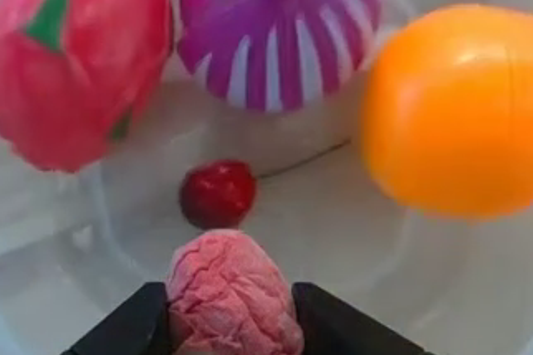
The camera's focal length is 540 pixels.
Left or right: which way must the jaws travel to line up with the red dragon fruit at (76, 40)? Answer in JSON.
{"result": "left"}
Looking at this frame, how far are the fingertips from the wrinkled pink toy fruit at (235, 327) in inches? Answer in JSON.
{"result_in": 0.7}
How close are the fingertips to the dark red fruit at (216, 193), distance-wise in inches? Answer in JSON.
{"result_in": 1.9}
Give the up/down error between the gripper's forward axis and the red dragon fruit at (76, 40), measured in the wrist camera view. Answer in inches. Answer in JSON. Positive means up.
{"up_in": 2.0}
